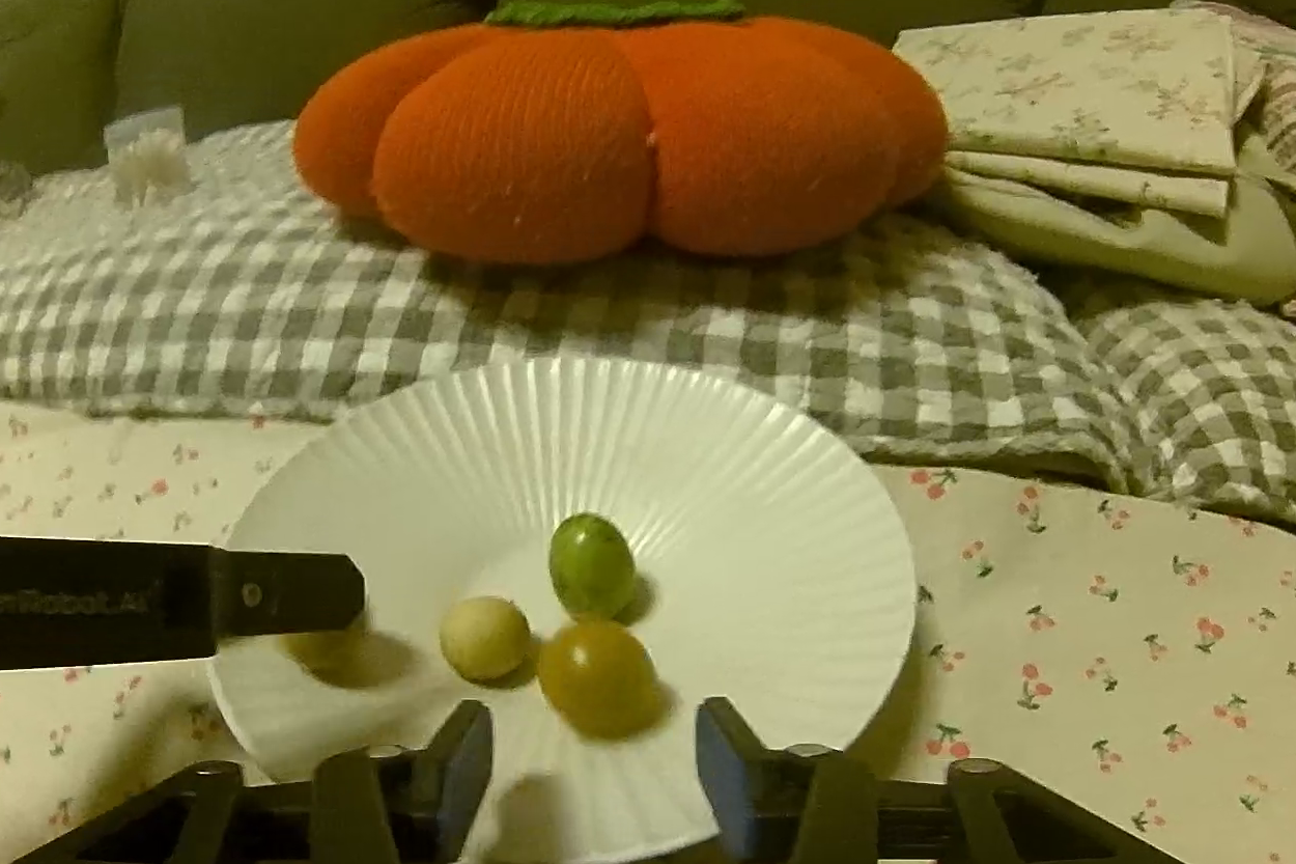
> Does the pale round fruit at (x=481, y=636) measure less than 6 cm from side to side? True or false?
true
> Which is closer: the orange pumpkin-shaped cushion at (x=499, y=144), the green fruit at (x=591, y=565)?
green fruit
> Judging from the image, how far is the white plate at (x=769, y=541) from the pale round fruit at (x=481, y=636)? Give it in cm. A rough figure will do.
10
